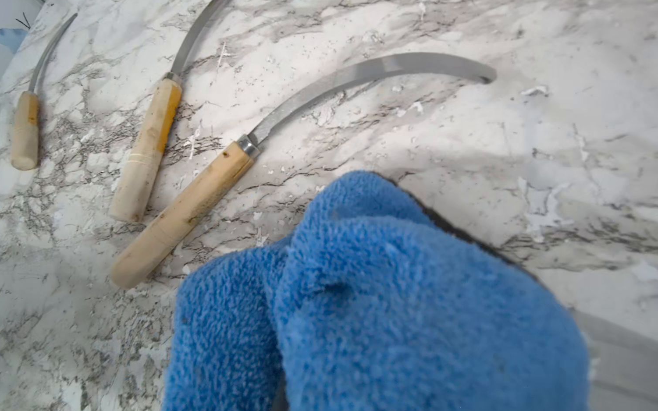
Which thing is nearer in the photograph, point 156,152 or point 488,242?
point 488,242

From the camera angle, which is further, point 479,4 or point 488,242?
point 479,4

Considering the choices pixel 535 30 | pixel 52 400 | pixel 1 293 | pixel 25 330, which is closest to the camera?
pixel 535 30

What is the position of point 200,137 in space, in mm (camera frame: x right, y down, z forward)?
(-113, -56, 248)

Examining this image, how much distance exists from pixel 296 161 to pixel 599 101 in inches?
6.57

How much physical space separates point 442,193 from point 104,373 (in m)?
0.256

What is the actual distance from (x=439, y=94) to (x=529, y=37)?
0.057 m

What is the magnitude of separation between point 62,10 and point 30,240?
0.421 metres

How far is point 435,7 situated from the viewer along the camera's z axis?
0.208 meters

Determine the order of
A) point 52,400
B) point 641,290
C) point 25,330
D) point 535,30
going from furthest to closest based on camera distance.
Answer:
1. point 25,330
2. point 52,400
3. point 535,30
4. point 641,290

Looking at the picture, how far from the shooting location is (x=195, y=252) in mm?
210

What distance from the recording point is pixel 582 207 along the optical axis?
0.144 meters

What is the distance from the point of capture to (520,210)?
152 mm

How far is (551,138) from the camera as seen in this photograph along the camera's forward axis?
15.7cm

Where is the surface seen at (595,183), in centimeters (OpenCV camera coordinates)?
(12.3, -1.0, 14.5)

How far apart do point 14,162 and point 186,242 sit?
0.276 meters

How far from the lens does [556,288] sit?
13.7cm

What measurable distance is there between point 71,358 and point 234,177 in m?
0.186

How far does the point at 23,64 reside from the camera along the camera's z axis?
1.476 ft

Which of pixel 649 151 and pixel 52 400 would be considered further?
pixel 52 400

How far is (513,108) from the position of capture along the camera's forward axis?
169mm

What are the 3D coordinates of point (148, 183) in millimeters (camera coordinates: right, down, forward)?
(-151, -17, 235)

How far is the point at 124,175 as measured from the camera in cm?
22.7
